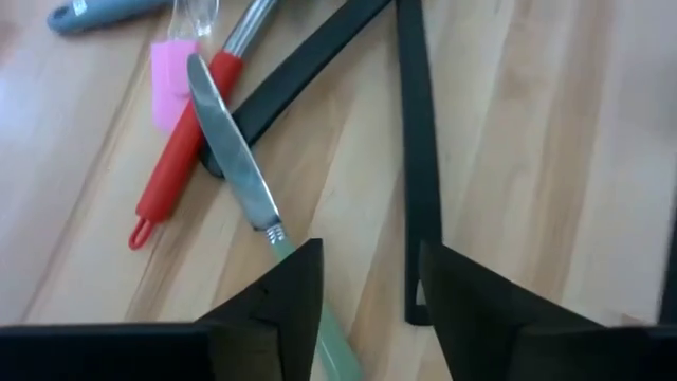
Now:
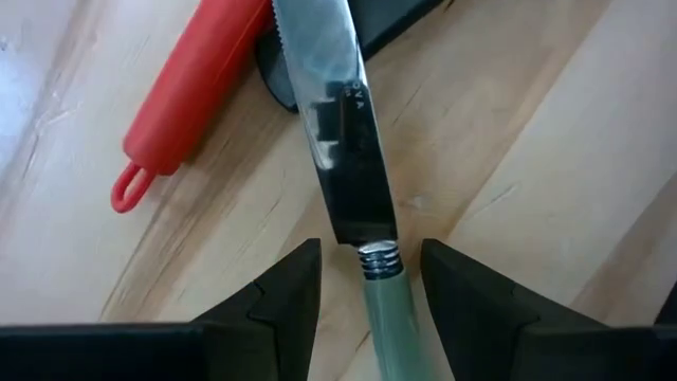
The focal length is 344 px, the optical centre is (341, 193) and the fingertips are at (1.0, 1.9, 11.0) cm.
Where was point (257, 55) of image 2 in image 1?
[199, 155]
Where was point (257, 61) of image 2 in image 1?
[199, 158]
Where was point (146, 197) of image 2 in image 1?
[147, 240]
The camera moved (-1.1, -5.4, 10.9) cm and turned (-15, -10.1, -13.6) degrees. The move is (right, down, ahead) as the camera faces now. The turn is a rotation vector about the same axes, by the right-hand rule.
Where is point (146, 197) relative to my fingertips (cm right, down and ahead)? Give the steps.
Same point in image 1: (147, 240)
Lens distortion: small
Without the rotation = (147, 240) rotated by (15, 10.1, 13.6) degrees = (223, 113)
Shift in y = 113 - 197 = -84 px
Pixels from centre = 113 - 193 = -80 px
Depth = (focal length * move down - pixels from centre * move ahead) / shift = (344 * (-5.4) - (-80) * 10.9) / (-84) = (-1857.6 - (-872)) / (-84) = -985.6 / (-84) = 11.7 cm
Right of the camera = (x - centre x) * depth / focal length = (146 - 341) * 11.7 / 344 = -6.6 cm
Down from the camera = (y - centre y) * depth / focal length = (197 - 193) * 11.7 / 344 = 0.1 cm
From the fingertips = (right, down, depth) - fingertips = (-6.6, 0.1, 11.7) - (1.0, 1.9, 11.0) = (-7.6, -1.8, 0.7) cm
Is that point where the fingertips would close? no
